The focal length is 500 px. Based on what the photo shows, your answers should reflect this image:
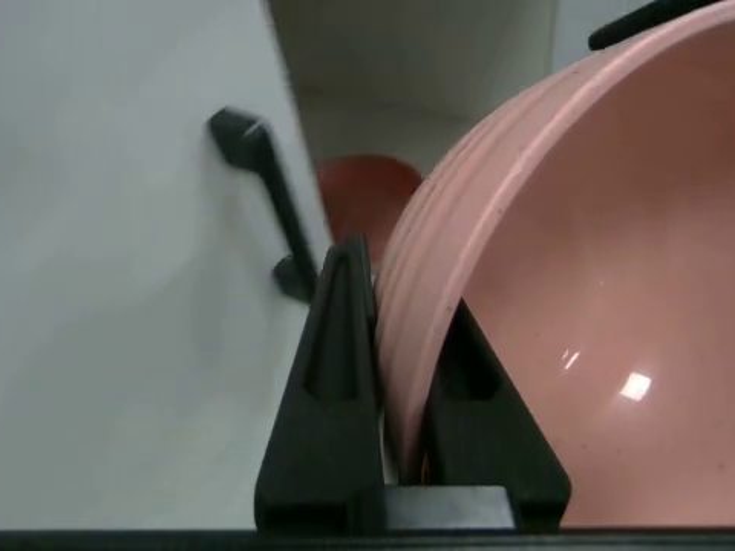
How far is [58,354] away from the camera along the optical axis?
0.145 metres

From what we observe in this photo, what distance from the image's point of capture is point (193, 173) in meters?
0.172

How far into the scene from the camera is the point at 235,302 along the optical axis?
8.30 inches

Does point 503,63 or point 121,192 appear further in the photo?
point 503,63

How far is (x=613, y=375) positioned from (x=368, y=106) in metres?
0.572

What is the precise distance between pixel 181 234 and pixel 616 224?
14.3 cm

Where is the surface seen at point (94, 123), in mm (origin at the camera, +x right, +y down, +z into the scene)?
(-75, -42, 134)

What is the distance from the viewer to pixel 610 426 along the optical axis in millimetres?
167

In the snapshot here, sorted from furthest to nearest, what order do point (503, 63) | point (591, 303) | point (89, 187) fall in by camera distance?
point (503, 63)
point (591, 303)
point (89, 187)

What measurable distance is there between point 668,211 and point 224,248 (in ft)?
0.505

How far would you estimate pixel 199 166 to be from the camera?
0.174 metres

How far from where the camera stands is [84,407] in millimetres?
158

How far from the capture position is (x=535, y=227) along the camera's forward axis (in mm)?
152

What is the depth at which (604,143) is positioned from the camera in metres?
0.135

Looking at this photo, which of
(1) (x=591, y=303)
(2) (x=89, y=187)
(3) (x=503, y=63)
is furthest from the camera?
(3) (x=503, y=63)

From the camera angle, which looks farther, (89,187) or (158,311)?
(158,311)

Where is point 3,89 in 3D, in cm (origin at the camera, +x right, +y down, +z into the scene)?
(-8.5, -4.4, 11.3)

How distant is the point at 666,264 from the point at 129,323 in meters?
0.175

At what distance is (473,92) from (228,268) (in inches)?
18.28

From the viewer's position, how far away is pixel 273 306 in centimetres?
23.9

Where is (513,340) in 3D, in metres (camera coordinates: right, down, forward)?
(0.046, 0.021, 0.161)
